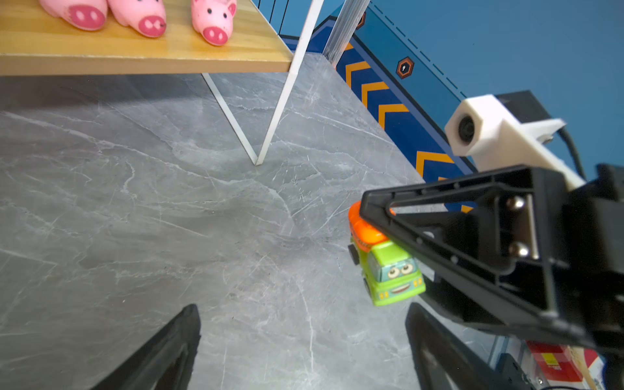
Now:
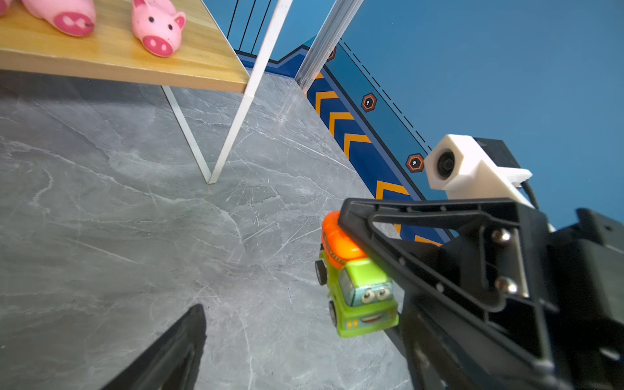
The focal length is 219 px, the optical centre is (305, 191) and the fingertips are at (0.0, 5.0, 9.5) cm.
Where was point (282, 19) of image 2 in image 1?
out of view
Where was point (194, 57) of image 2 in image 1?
[243, 42]
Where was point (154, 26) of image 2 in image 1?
[212, 17]
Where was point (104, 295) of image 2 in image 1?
[186, 263]
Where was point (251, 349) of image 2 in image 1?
[309, 310]
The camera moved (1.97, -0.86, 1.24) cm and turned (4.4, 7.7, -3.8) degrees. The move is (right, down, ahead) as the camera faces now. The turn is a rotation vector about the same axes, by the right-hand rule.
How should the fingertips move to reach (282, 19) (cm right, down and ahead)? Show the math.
Same point in image 1: out of view, so can't triangulate
Estimated depth ≈ 17.2 cm
Right of the camera ≈ -1.8 cm
Down from the camera ≈ -12.7 cm
Offset = (right, down, depth) - fingertips = (-1.8, -12.7, 17.2) - (0.0, 5.0, 9.5) = (-1.8, -17.7, 7.7) cm
Would closing now pinch that exact spot? no
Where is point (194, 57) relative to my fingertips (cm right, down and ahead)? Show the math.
Same point in image 1: (243, 42)
Lens distortion: small
With the camera's turn undone = (243, 42) rotated by (-4.4, -7.7, 3.8) degrees = (223, 55)
Shift in x = 223 - 194 = 29 px
Pixels from centre = 223 - 305 = -82 px
Depth = (focal length · move right - pixels from centre · move ahead) / shift = (219 · 1.97 - (-82) · 1.24) / 29 = (431.43 - (-101.68)) / 29 = 533.11 / 29 = 18.4 cm
Right of the camera ≈ -9.3 cm
Down from the camera ≈ -10.6 cm
Offset = (right, down, depth) - fingertips = (-9.3, -10.6, 18.4) - (0.0, 5.0, 9.5) = (-9.3, -15.6, 8.9) cm
Would closing now pinch that exact spot? no
